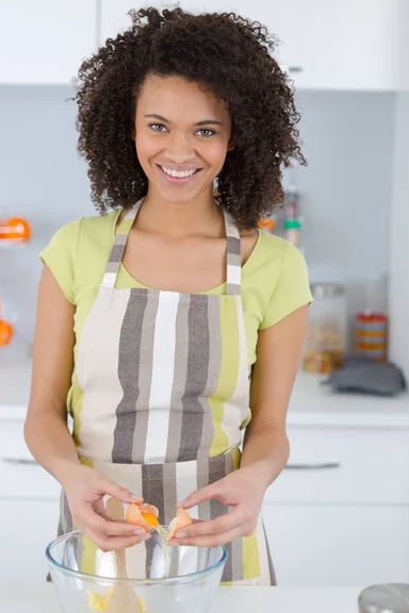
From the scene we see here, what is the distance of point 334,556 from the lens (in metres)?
2.29

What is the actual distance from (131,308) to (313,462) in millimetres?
989

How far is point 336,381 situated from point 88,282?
1138mm

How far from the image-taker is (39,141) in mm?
2776

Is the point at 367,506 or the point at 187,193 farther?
the point at 367,506

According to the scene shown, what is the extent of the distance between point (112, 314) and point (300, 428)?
0.95m

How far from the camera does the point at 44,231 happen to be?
2.79 metres

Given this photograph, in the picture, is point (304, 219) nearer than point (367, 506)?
No

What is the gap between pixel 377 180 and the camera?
2.77 m

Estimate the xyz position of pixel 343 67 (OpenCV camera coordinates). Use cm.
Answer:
(35, -61, 238)

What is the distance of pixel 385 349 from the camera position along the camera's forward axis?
8.94 ft

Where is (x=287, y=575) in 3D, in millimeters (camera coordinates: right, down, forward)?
(201, 656, 2290)

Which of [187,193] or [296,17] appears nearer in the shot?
[187,193]

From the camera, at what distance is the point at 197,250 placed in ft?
4.89

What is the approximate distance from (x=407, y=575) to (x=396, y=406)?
1.35 ft

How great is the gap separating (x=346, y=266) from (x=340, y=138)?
0.38 m

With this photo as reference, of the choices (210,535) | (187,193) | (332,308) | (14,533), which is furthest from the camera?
(332,308)

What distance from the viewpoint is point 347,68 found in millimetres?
2381

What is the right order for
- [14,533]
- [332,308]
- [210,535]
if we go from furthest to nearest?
[332,308] → [14,533] → [210,535]

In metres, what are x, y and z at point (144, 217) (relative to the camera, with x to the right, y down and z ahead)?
(-0.10, -0.15, 1.53)

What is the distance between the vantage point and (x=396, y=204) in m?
2.69

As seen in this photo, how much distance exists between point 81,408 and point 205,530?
1.43 feet

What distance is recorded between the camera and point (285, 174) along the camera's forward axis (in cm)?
278
